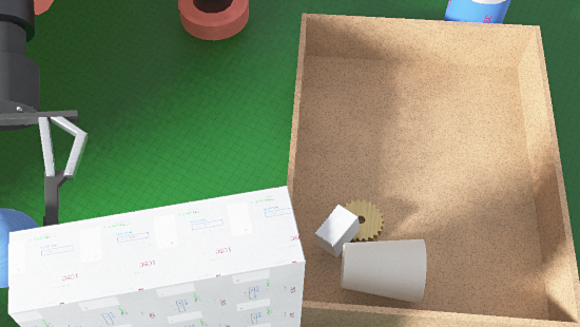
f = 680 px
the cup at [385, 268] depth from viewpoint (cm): 70
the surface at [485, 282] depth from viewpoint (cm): 76
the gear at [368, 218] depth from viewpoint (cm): 79
